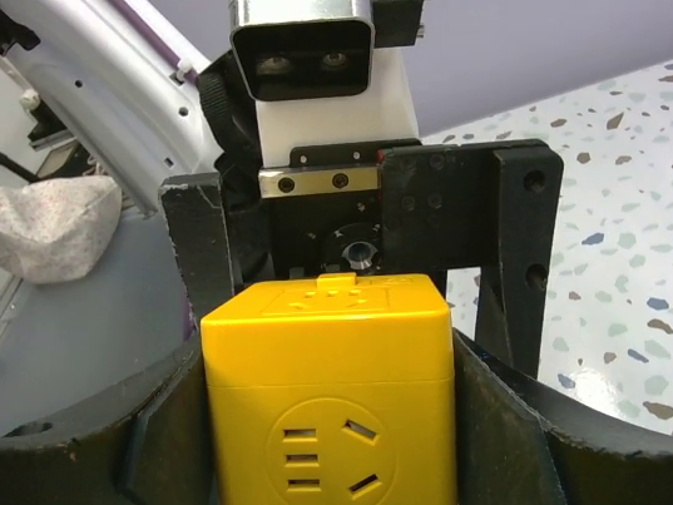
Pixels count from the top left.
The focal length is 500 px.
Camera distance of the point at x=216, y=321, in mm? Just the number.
111
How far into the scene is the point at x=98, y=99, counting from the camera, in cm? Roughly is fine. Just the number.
38
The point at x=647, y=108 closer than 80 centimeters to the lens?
Yes
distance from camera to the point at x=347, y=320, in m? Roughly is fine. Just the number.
0.11
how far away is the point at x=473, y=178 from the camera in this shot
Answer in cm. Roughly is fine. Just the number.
17
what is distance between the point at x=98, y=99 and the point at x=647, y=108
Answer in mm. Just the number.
567
